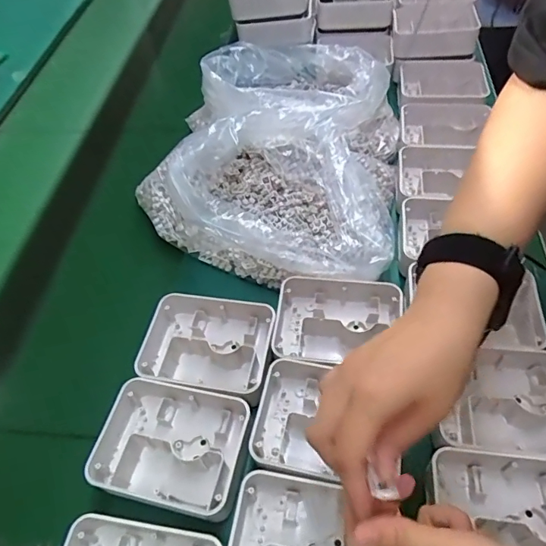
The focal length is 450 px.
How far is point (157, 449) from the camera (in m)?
0.395
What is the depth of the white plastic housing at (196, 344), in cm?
47.2
